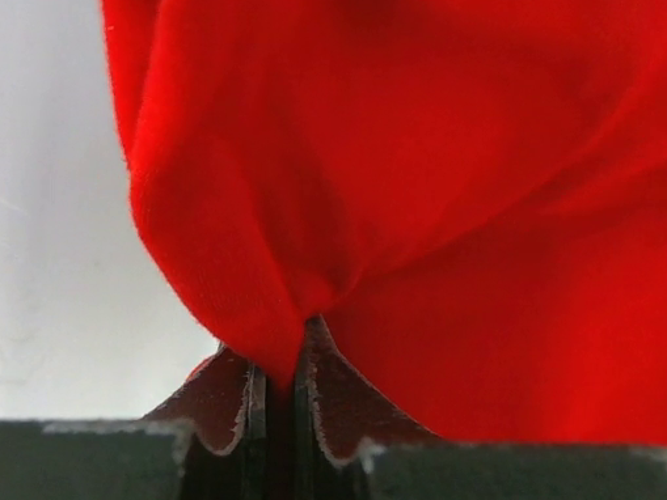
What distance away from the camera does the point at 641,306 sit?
0.168 meters

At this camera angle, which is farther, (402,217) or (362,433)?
(402,217)

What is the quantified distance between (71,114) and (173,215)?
262mm

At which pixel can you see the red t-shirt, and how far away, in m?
(456,164), 0.140 m

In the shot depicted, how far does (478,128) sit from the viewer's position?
0.139 meters

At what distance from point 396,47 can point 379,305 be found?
0.212 feet

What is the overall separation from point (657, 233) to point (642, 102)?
0.133 feet

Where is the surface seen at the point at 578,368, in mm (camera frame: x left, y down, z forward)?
(-70, 34, 169)

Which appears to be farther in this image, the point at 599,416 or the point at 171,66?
the point at 599,416

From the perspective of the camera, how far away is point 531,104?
0.465ft

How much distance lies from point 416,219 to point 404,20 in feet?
0.150

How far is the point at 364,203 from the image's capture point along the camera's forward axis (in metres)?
0.134

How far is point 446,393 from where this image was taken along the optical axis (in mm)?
161

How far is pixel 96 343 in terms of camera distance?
37.0 cm

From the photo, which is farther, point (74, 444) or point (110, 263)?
point (110, 263)

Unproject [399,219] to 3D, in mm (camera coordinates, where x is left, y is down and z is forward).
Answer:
(-15, -7, 138)

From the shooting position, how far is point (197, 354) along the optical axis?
451 millimetres

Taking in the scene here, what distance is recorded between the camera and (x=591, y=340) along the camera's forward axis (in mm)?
168
